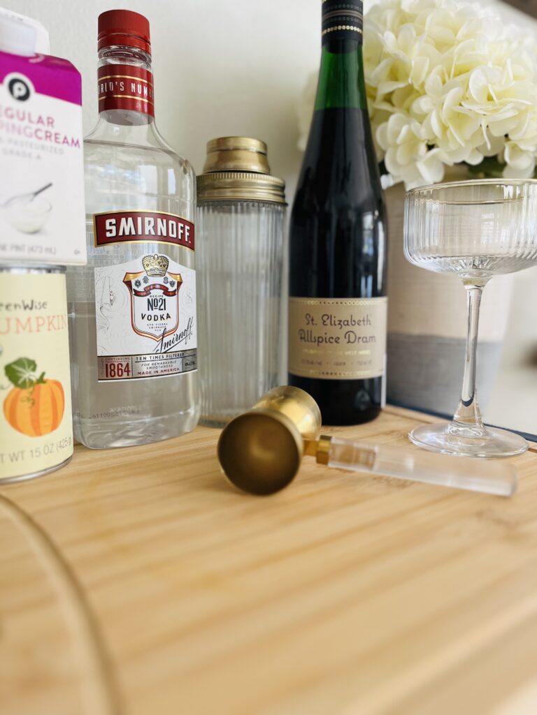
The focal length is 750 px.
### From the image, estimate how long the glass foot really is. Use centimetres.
about 7.7 centimetres

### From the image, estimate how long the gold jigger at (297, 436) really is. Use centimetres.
about 15.7 centimetres

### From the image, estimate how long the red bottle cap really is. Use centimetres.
about 3.0 centimetres

